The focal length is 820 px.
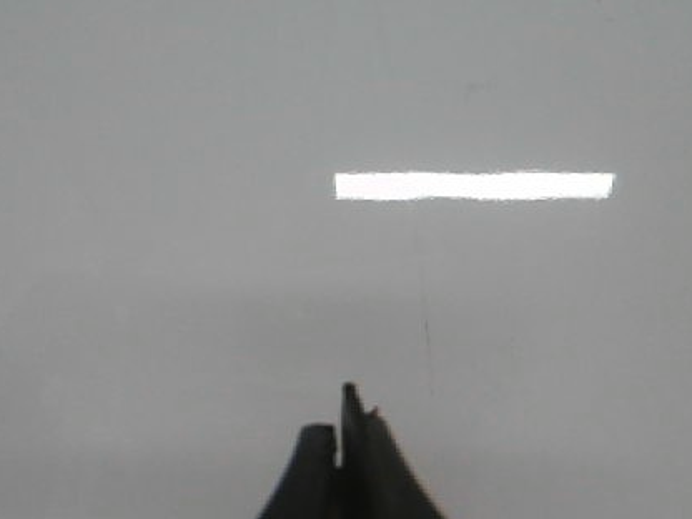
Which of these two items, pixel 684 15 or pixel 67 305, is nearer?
pixel 684 15

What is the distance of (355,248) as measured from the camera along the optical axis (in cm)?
31.3

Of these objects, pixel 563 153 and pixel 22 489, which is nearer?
pixel 563 153

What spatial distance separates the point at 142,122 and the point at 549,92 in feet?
0.512

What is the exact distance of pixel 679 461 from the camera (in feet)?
1.000

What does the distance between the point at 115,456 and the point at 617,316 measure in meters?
0.201

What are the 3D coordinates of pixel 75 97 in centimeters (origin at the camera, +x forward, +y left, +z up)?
(32.2, 10.6, 6.4)

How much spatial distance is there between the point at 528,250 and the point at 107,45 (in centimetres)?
18.1

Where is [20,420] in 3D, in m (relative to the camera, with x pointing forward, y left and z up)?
(0.329, 0.131, -0.065)

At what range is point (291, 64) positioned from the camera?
0.314 metres

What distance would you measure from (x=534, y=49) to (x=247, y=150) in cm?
11.5

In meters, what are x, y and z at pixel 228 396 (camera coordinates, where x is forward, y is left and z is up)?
(0.320, 0.046, -0.054)

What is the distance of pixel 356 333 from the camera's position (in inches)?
12.36

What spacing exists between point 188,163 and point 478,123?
0.368 ft

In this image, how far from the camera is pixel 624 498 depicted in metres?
0.309

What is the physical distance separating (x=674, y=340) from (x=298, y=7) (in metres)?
0.187

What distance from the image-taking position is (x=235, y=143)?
0.316 m

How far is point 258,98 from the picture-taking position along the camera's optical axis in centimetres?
31.5

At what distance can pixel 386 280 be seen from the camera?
312 mm

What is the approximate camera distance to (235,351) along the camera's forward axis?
31.9 cm

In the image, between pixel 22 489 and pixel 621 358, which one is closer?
pixel 621 358
